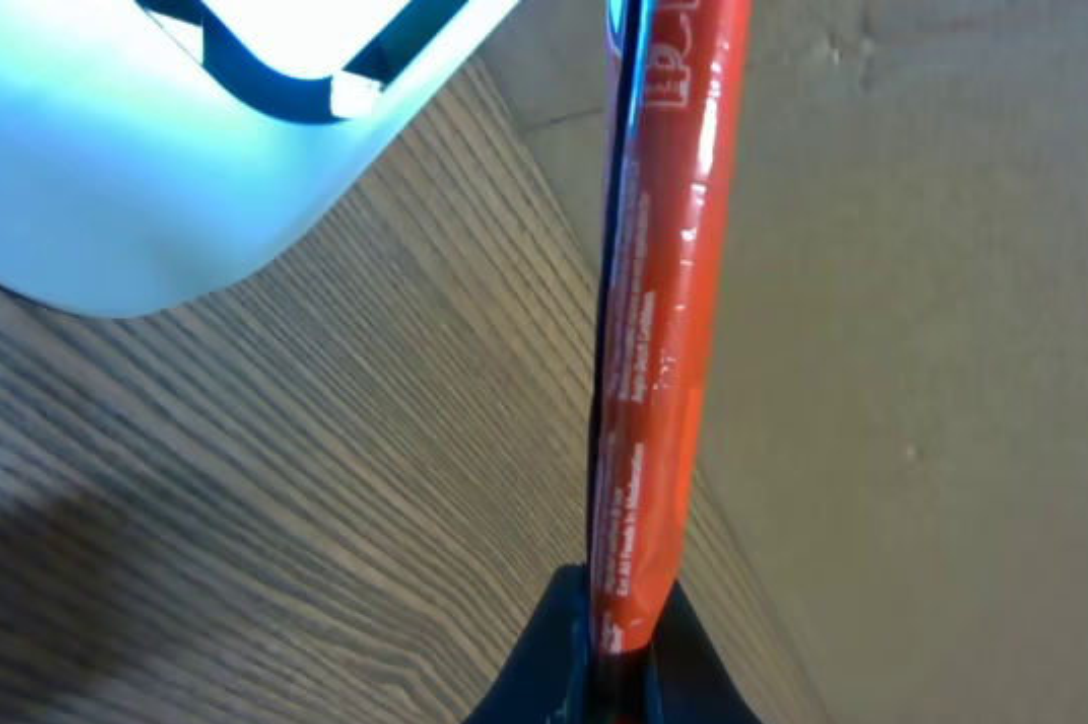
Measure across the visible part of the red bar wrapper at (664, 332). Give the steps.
Real size ≈ 1.1 cm
Edge pixels: (605, 326), (708, 338)
Size in the image = √((708 - 605)² + (338 - 326)²) = 104 px
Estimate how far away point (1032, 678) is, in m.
0.394
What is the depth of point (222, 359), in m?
0.141
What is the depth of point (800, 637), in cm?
45.0
